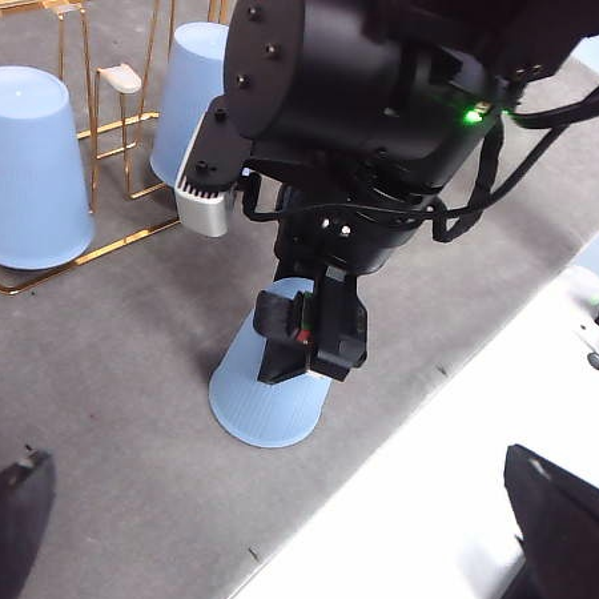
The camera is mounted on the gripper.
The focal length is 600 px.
the ribbed blue cup at (27, 218) left-right relation to gripper	Left.
the ribbed blue cup at (27, 218) depth along approach from fingertips	277 mm.
